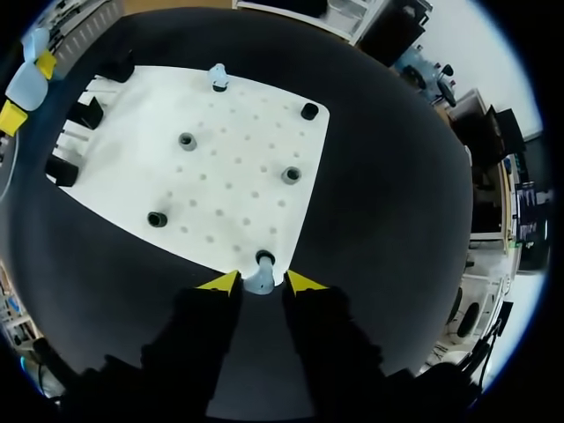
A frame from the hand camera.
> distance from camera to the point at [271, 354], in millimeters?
129 millimeters.
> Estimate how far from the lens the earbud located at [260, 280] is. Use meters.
0.100 meters.
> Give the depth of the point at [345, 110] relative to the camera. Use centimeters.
16.3 centimeters.
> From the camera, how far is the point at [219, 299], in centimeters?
7.3 centimeters.
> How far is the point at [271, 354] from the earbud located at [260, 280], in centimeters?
9.6 centimeters.
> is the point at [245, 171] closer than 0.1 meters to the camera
No.
